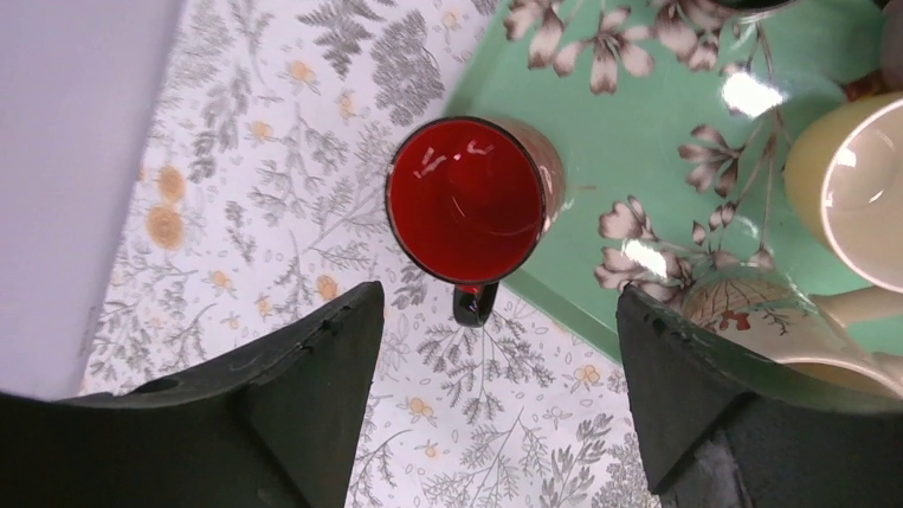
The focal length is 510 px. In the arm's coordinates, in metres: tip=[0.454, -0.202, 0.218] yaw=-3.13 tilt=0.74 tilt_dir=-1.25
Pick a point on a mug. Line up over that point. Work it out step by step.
Mug: at (475, 175)
Going straight down, the gripper lands at: (579, 207)
Offset right in the image ≈ -0.068 m
Offset up in the image ≈ 0.020 m
Image right, in the arm's axes = (cos(yaw), sin(yaw)) = (cos(-3.13), sin(-3.13)) = (-1.000, -0.012)
Image up, in the arm's axes = (-sin(yaw), cos(yaw)) = (0.012, -1.000)
Move = offset right · image right + offset up · image up = -0.068 · (-1.000, -0.012) + 0.020 · (0.012, -1.000) = (0.068, -0.019) m
New position = tip + move = (0.454, -0.202) + (0.068, -0.019) = (0.522, -0.221) m
Length of the move = √(0.068² + (-0.019)²) = 0.071 m
Lined up to begin with (within 0.02 m)? 0.071 ≥ 0.02, so no
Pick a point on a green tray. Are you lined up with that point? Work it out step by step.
Green tray: at (795, 60)
Going straight down, the gripper lands at: (579, 207)
Offset right in the image ≈ 0.120 m
Offset up in the image ≈ 0.089 m
Image right, in the arm's axes = (cos(yaw), sin(yaw)) = (cos(-3.13), sin(-3.13)) = (-1.000, -0.012)
Image up, in the arm's axes = (-sin(yaw), cos(yaw)) = (0.012, -1.000)
Move = offset right · image right + offset up · image up = 0.120 · (-1.000, -0.012) + 0.089 · (0.012, -1.000) = (-0.119, -0.090) m
New position = tip + move = (0.454, -0.202) + (-0.119, -0.090) = (0.335, -0.292) m
Length of the move = √((-0.119)² + (-0.090)²) = 0.149 m
Lined up (within 0.02 m)? 0.149 ≥ 0.02, so no
